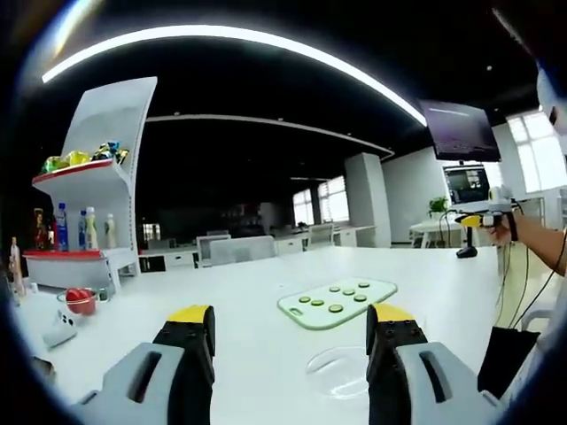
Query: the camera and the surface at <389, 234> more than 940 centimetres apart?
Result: No
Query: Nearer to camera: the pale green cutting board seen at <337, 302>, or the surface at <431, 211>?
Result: pale green cutting board seen at <337, 302>
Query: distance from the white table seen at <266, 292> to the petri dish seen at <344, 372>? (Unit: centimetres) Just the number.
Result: 40
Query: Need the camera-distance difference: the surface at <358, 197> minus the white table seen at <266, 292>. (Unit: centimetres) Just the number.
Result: 400
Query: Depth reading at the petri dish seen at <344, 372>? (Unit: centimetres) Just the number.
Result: 17
